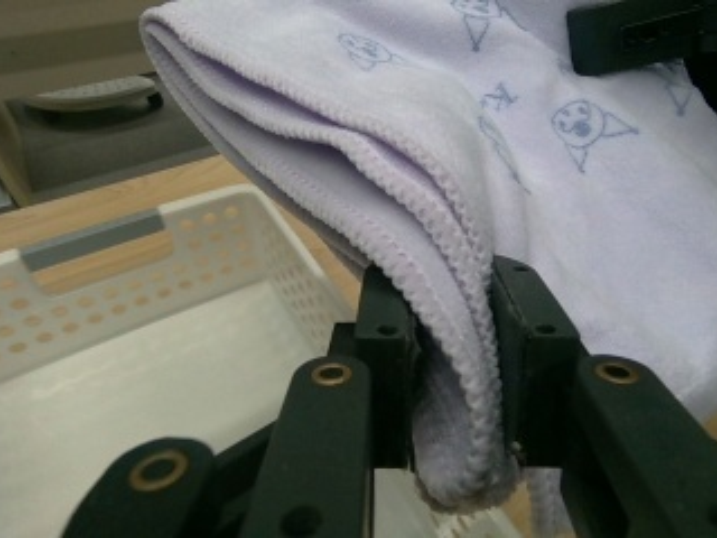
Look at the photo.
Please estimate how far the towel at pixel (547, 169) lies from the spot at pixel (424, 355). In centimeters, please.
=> Roughly 9 cm in a straight line.
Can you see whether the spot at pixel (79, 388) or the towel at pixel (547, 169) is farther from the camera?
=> That's the spot at pixel (79, 388).
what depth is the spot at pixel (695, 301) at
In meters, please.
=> Its depth is about 0.12 m.
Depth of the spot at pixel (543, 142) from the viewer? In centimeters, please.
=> Roughly 16 cm.
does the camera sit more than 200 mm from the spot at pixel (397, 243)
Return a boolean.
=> False
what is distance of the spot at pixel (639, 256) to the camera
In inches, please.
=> Looks like 5 in.
